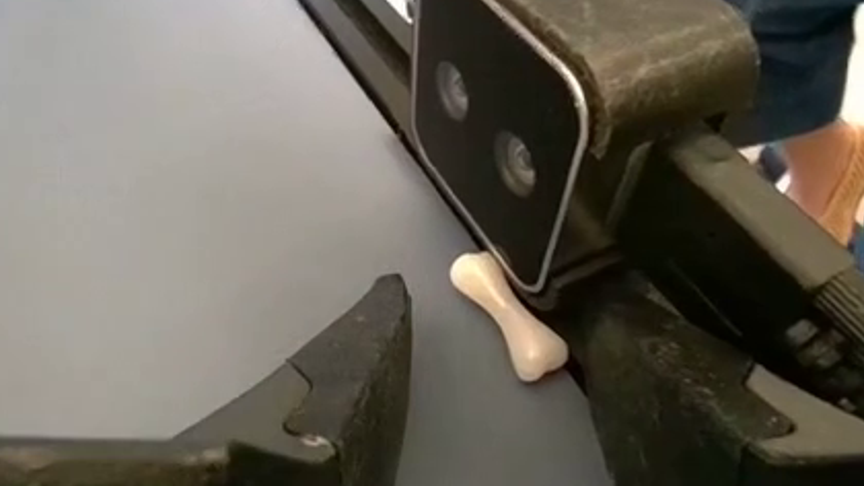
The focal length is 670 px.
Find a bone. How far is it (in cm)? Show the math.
Pixel: (537, 349)
Edge pixels: (467, 254), (550, 372)
Apparent size = sqrt((550 - 467)**2 + (372 - 254)**2) = 144 px
Physical size ~ 2.4 cm
Distance from the camera = focal length * physical size / apparent size = 670 * 2.4 / 144 = 11.2 cm
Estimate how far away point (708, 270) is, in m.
0.082
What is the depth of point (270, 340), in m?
0.118
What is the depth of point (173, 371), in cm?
11.5
